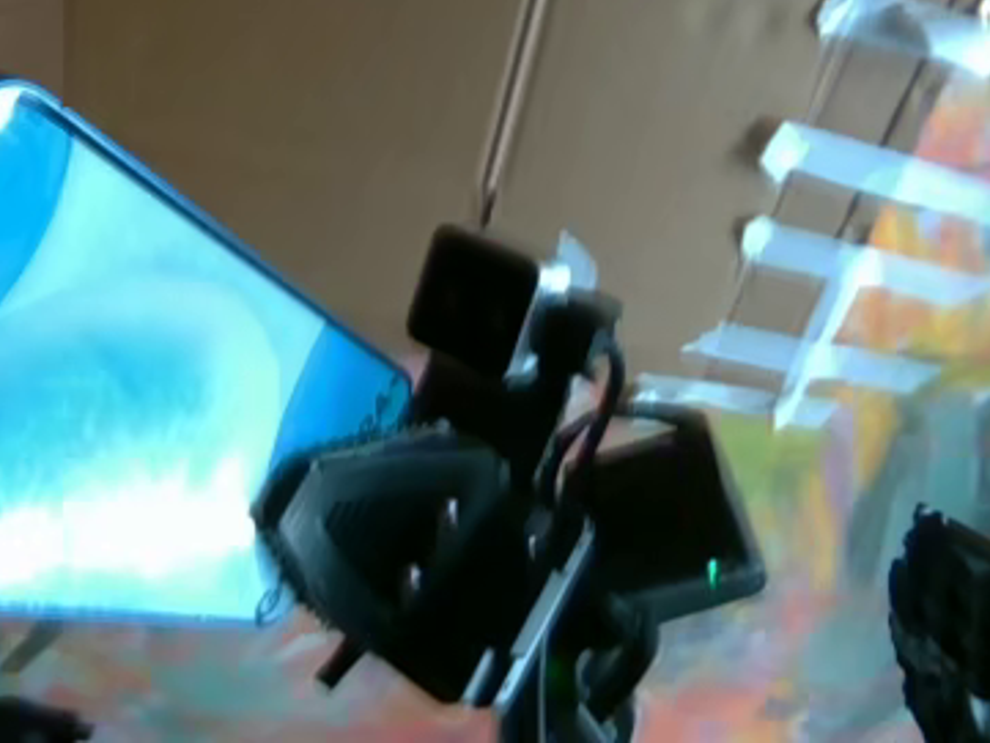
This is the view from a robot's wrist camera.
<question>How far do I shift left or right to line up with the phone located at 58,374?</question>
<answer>left: 57mm</answer>
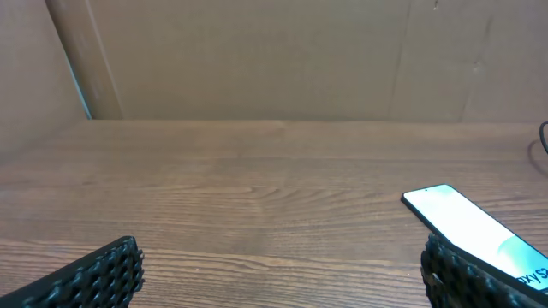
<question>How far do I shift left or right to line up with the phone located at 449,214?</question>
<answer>right: 212mm</answer>
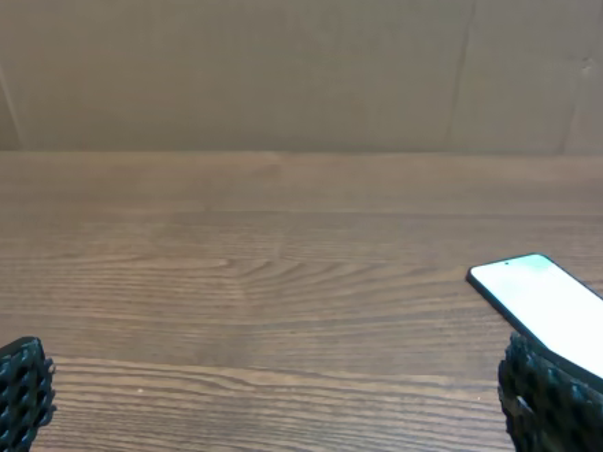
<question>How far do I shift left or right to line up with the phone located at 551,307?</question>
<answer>right: 213mm</answer>
